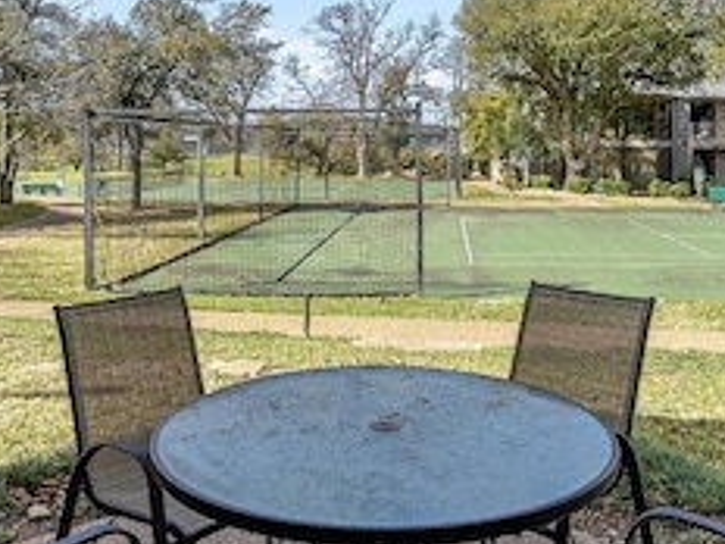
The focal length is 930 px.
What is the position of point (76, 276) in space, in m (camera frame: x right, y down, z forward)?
(-4.04, 0.00, 13.48)

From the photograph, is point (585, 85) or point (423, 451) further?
point (585, 85)

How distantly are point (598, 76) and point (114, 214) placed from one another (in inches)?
971

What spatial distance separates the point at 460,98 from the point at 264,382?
36073mm

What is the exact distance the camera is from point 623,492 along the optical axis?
4.35 m

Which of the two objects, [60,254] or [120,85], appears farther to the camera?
[120,85]

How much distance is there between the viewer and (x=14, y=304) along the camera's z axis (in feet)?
36.4

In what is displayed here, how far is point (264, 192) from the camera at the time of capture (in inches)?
510

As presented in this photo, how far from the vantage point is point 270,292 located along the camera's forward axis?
29.9ft

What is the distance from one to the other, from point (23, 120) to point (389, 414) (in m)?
21.3

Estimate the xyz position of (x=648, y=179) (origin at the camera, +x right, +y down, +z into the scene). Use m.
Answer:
(12.24, -4.01, 38.91)

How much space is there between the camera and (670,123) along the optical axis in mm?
41639

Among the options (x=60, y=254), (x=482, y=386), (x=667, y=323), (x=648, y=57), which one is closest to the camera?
(x=482, y=386)

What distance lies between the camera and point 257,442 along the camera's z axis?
2711 mm

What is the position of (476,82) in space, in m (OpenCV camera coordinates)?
(4.59, -7.62, 36.19)

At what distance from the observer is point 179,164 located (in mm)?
11486

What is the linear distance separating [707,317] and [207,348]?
5710mm

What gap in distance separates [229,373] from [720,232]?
1733 cm

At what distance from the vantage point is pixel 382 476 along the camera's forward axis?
2440 mm

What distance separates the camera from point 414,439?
272 cm

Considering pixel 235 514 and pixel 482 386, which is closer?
pixel 235 514

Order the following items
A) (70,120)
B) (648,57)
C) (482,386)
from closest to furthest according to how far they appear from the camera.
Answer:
(482,386)
(70,120)
(648,57)

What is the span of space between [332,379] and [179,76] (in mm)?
23796
